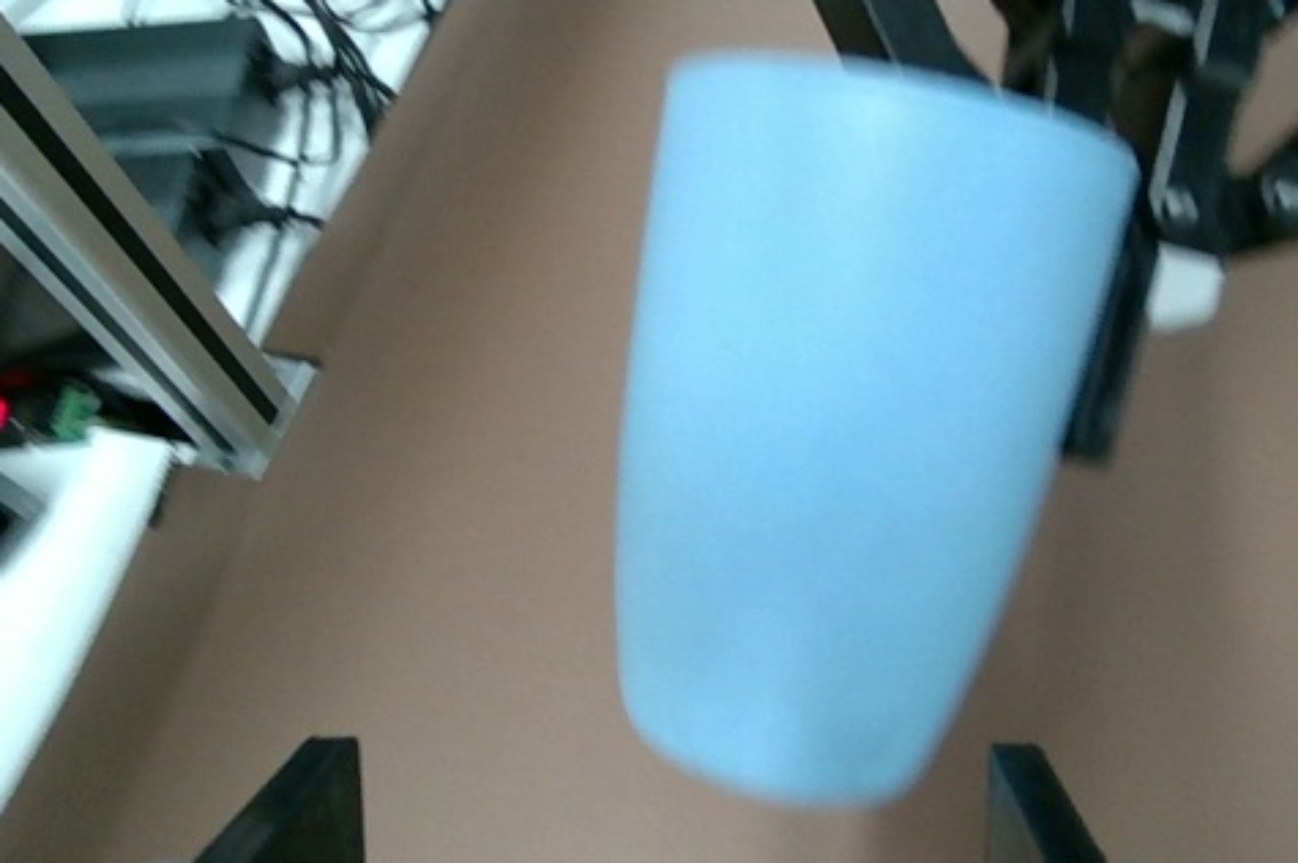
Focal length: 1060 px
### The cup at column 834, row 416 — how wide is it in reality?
I'd say 7.4 centimetres.

